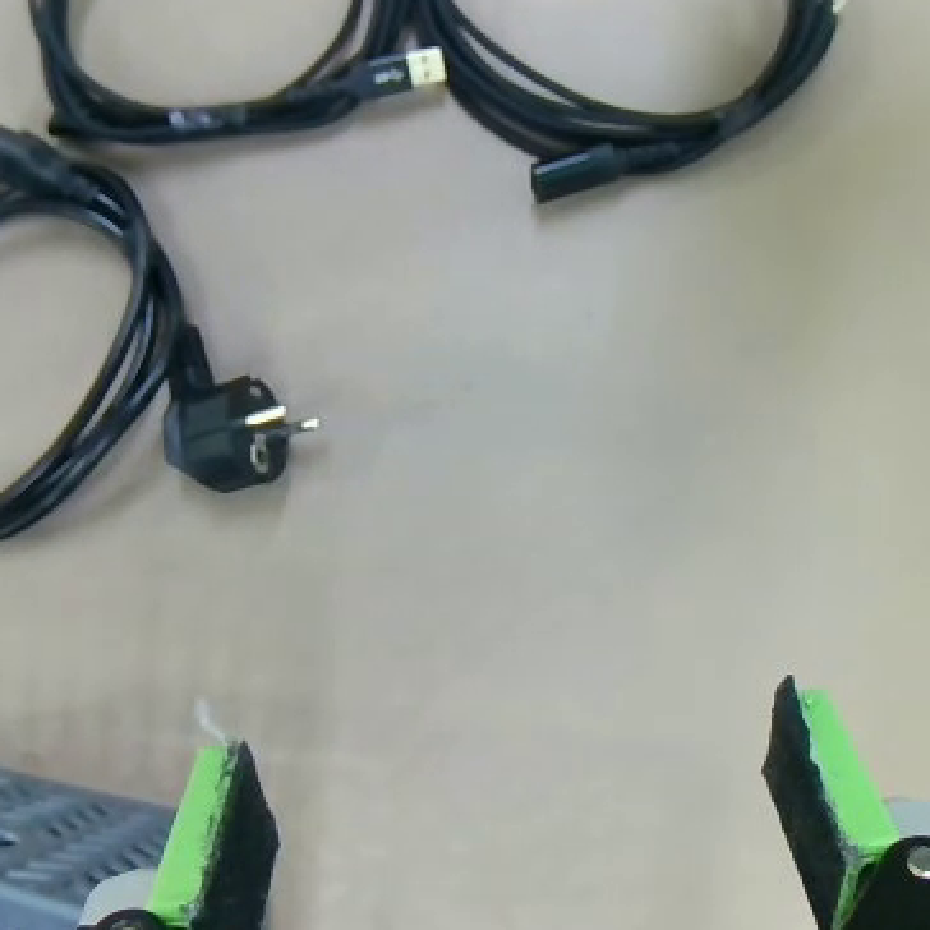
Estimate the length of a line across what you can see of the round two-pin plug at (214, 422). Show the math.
Actual span ≈ 4.0 cm
Opposite edges: (179, 468), (251, 375)
Span in pixels = sqrt((251 - 179)^2 + (468 - 375)^2) = 118 px
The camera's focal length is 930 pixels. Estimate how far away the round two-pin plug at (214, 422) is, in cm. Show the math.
Depth = focal length * actual span / span in pixels = 930 * 4.0 / 118 = 31.5 cm
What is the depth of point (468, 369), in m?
0.325
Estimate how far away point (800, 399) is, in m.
0.325
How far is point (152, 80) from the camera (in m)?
0.333
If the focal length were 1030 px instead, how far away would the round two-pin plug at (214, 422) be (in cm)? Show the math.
Depth = focal length * actual span / span in pixels = 1030 * 4.0 / 118 = 34.9 cm
